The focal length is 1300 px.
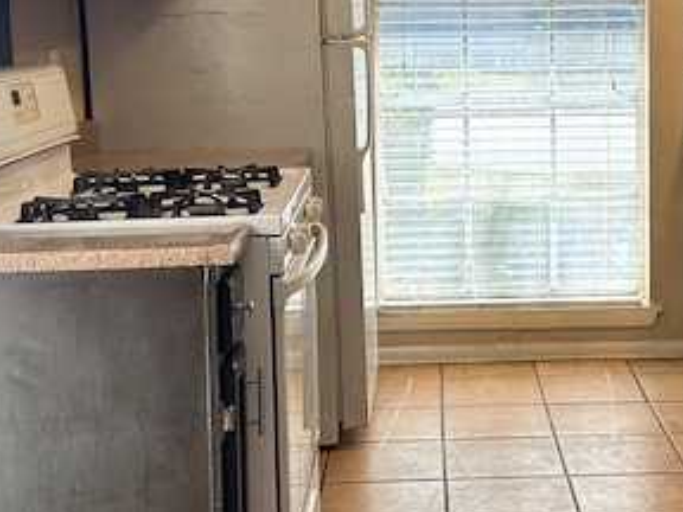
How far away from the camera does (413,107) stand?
4.52 m

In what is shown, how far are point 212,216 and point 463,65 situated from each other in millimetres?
2219

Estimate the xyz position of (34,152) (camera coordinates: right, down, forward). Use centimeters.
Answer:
(-63, -22, 278)

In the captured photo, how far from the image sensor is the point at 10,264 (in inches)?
86.8

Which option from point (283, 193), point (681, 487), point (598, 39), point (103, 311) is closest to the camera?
point (103, 311)

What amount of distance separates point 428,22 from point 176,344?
2.48 metres

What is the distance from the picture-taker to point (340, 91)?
3.59 meters

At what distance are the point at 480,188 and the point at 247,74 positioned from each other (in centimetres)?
125

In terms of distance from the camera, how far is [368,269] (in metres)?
3.92

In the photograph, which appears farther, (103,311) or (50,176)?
(50,176)

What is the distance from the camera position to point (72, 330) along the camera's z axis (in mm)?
2236

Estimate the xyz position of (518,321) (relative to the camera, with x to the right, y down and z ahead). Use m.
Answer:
(0.62, 0.23, 4.59)

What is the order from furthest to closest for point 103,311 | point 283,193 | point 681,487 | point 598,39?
point 598,39 → point 681,487 → point 283,193 → point 103,311

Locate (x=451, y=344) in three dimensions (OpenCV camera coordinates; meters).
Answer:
(0.39, 0.31, 4.64)

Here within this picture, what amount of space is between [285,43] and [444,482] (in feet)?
4.12

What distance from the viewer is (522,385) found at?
4.35 meters

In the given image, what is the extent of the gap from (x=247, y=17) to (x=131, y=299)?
1.52 meters

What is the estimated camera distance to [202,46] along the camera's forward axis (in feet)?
11.8

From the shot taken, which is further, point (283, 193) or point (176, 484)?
point (283, 193)

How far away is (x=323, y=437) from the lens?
3.75m

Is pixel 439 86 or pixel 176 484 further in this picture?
pixel 439 86

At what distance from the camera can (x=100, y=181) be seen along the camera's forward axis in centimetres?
300

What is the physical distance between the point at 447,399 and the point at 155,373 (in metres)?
2.11
